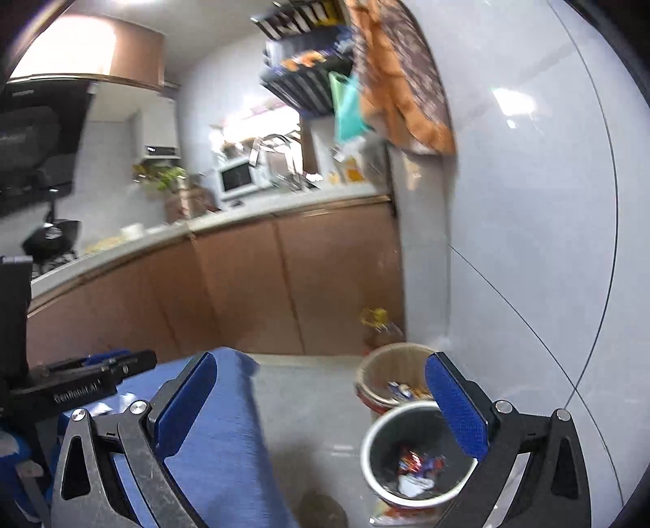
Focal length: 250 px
pixel of the tan bin	(389, 373)
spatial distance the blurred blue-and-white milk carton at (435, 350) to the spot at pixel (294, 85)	not in frame
white-rimmed bin position in the image	(418, 454)
